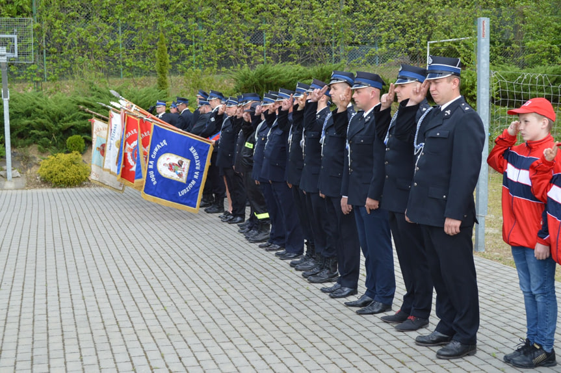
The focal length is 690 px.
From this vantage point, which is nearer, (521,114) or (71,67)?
(521,114)

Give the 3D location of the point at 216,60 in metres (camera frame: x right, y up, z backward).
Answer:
(-2.29, 4.54, -24.94)

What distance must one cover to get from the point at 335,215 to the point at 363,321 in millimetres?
1538

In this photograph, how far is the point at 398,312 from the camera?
5.94 meters

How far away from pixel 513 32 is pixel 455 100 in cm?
2180

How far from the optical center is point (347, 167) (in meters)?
6.56

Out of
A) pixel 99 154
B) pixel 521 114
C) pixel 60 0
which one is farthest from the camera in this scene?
pixel 60 0

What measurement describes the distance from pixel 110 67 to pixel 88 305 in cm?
1931

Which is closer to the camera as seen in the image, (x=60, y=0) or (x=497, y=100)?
(x=497, y=100)

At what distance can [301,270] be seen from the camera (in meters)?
8.02

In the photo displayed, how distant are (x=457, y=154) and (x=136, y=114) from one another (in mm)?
9387

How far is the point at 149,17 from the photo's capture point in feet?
80.5

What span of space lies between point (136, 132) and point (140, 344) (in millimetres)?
8337

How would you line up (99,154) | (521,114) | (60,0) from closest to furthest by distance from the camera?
1. (521,114)
2. (99,154)
3. (60,0)

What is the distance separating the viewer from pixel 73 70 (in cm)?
2427

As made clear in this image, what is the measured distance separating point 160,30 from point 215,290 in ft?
61.9

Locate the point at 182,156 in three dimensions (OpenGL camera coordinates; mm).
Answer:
(-1701, 524, -12023)

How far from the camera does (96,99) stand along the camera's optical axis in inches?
784

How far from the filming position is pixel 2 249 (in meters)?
9.40

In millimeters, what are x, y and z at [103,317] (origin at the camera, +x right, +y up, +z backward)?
(-1556, -1153, -6105)

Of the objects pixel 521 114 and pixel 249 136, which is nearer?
pixel 521 114

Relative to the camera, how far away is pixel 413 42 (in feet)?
83.7

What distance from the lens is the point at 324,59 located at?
25.3m
